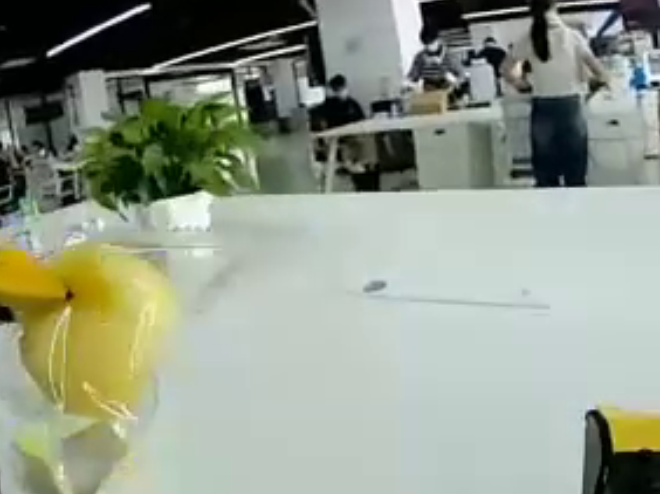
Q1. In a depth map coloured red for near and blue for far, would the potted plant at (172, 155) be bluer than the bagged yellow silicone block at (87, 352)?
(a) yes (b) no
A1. a

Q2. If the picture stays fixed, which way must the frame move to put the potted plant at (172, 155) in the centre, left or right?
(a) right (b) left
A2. b

